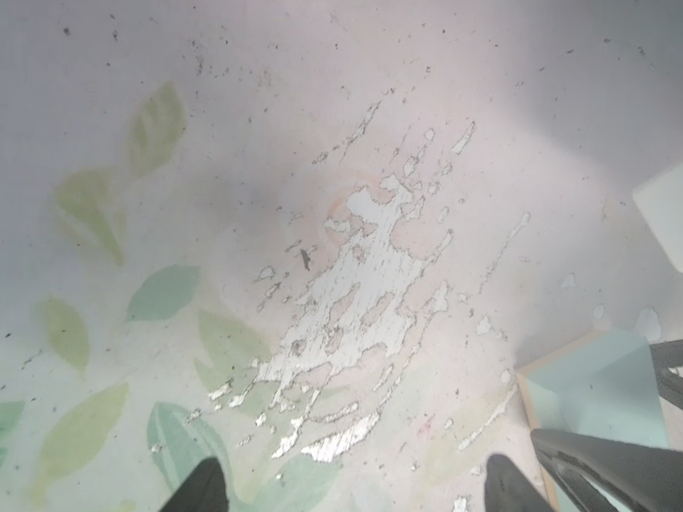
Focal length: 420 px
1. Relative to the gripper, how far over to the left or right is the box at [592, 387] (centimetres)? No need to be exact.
Close to 9 cm right.
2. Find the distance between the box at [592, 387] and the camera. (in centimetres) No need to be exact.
The camera is 17 cm from the box at [592, 387].
